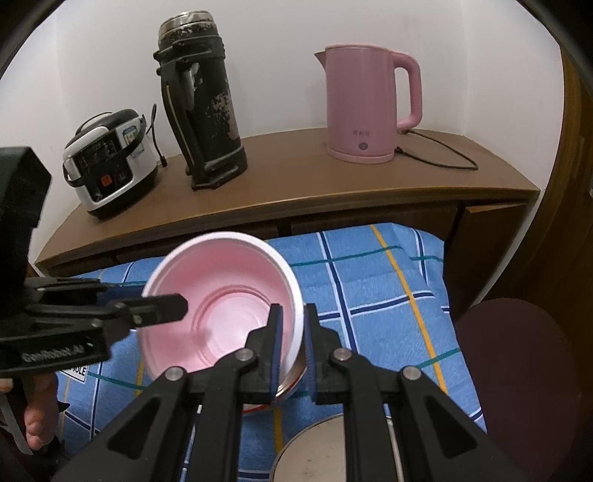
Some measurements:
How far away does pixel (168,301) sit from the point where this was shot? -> 5.0 inches.
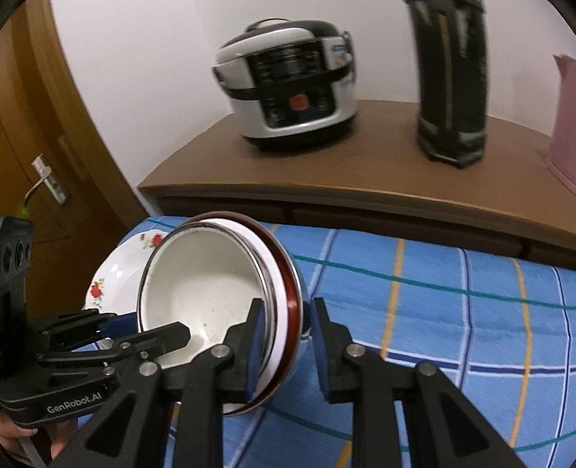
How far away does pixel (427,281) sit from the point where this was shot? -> 8.2 inches.
